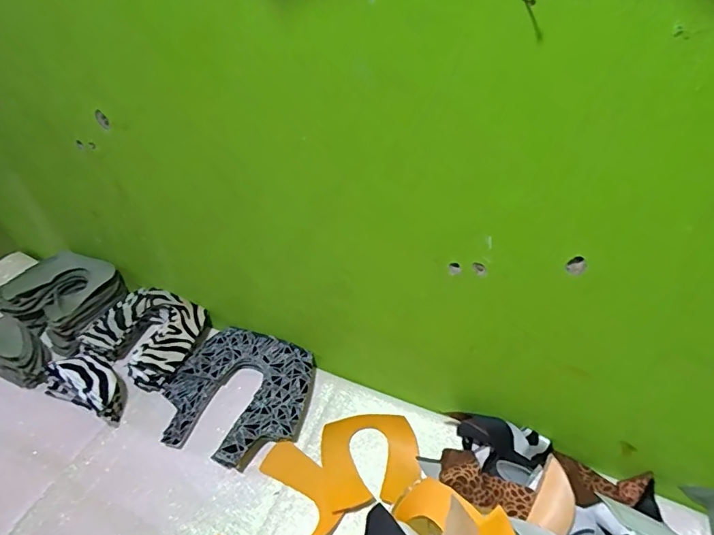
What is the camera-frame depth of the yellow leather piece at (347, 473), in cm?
60.7
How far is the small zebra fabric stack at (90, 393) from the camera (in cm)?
67.6
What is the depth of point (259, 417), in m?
0.655
